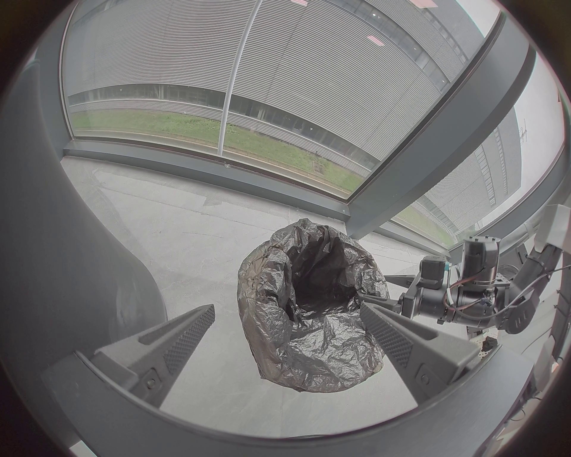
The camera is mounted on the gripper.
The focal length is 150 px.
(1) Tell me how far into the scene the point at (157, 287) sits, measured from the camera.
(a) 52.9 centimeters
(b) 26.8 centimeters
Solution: b
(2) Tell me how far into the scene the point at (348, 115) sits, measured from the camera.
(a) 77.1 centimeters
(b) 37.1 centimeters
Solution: b
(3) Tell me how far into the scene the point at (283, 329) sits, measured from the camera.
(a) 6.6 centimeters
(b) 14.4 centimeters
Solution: b
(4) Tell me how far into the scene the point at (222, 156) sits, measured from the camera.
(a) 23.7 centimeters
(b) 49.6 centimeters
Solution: b
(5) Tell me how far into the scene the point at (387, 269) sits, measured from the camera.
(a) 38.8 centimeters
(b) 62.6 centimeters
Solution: b
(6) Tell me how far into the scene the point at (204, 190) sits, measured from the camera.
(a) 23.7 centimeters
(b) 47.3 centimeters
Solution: b
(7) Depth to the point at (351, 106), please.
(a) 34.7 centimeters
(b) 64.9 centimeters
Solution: a
